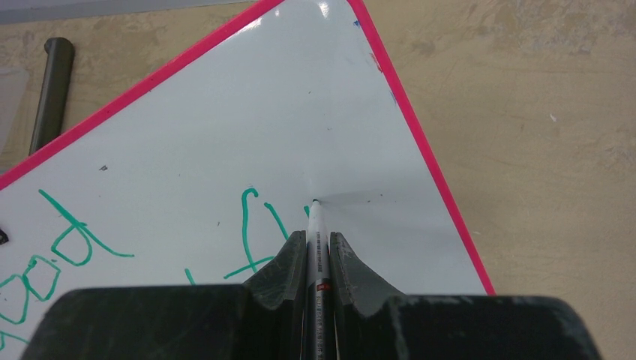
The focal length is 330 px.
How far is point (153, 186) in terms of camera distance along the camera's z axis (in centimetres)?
17.8

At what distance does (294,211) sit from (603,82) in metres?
0.293

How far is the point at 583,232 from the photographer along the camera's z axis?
26.7 cm

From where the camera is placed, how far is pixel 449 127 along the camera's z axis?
0.304m

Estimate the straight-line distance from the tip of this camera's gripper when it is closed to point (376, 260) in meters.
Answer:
0.078

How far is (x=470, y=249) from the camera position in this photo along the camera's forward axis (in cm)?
21.8

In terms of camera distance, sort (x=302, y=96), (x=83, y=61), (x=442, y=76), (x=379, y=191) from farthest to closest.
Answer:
(x=83, y=61) → (x=442, y=76) → (x=379, y=191) → (x=302, y=96)

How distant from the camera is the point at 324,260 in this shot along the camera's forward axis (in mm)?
121

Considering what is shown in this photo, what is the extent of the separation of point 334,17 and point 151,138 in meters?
0.110

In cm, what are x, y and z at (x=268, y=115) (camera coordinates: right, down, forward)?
(-2.8, -3.5, 16.7)

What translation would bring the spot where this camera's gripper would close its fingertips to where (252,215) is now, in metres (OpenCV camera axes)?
(-0.040, -0.008, 0.042)

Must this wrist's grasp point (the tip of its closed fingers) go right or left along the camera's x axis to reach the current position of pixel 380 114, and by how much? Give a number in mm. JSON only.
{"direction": "right", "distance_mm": 32}

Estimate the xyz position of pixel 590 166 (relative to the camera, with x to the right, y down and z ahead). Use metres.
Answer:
(0.226, -0.015, 0.272)

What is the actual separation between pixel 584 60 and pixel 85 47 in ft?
1.903

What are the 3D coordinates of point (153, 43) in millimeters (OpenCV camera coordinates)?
(-217, -180, 410)

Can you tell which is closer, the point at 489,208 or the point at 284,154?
the point at 284,154

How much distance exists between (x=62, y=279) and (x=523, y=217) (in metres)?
0.344

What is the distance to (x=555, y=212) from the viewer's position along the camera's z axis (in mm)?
274

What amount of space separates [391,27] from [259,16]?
22.6cm

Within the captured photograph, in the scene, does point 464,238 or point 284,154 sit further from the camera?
point 464,238

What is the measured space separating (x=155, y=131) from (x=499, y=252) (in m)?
0.278

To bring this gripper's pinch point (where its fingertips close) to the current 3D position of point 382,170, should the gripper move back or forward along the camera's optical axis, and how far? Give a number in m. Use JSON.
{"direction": "forward", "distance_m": 0.037}

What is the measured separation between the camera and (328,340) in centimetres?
9.2

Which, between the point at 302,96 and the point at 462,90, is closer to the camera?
the point at 302,96

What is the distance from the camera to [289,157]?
178 mm

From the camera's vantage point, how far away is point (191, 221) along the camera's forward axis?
0.619ft

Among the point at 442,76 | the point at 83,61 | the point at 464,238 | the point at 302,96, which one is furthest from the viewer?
the point at 83,61
